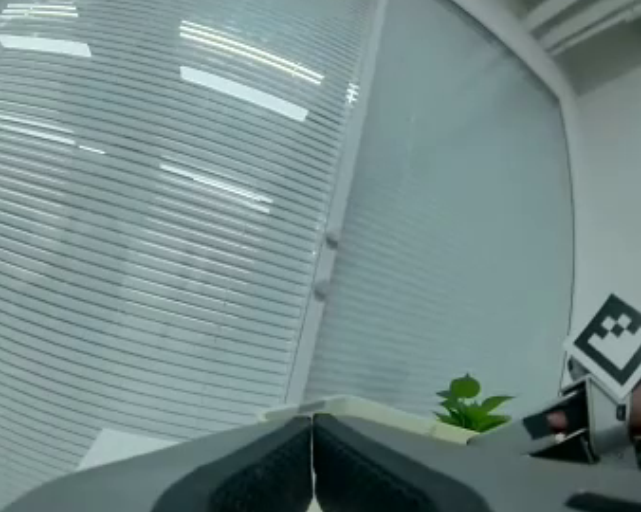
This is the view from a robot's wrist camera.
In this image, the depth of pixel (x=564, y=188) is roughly 1.053 m.
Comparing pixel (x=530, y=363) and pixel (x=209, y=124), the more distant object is pixel (x=530, y=363).
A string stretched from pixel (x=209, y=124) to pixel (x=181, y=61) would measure 0.176 m.
